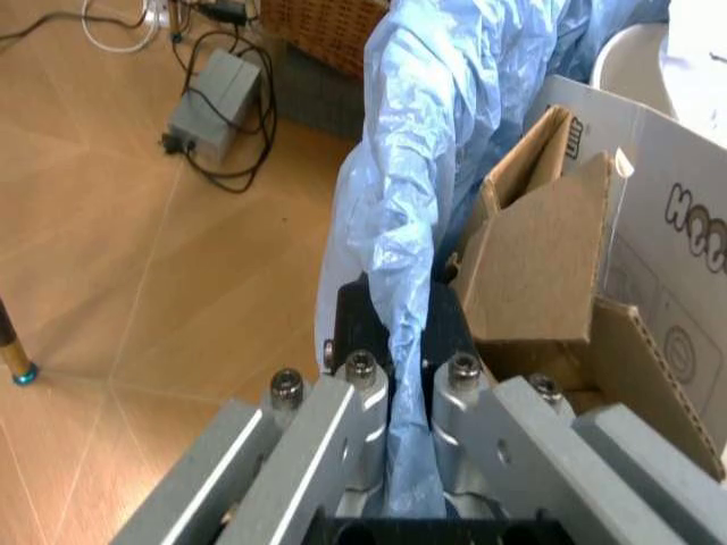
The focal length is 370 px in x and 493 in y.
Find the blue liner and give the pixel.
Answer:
[398, 227]

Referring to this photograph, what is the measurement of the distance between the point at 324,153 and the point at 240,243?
0.997ft

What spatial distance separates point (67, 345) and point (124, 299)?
0.106 meters

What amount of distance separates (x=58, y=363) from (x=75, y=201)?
273mm

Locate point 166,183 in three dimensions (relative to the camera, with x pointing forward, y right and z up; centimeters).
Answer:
(83.8, -44.5, 15.6)

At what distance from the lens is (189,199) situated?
834 mm

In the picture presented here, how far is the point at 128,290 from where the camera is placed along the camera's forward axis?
2.365 ft

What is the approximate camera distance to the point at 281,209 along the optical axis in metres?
0.883

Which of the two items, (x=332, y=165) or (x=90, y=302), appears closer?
(x=90, y=302)

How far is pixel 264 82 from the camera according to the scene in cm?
102.7

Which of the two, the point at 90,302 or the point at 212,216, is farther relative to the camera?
the point at 212,216

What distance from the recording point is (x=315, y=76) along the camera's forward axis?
943 mm

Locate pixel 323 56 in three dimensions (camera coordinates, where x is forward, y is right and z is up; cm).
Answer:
(92.2, -9.6, 41.0)

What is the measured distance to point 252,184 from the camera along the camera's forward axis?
2.930ft

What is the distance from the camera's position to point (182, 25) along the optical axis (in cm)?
104.8

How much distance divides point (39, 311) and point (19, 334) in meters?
0.039

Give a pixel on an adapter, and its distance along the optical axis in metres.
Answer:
[210,97], 0.903 metres

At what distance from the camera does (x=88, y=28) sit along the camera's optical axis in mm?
968

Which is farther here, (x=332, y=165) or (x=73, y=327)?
(x=332, y=165)
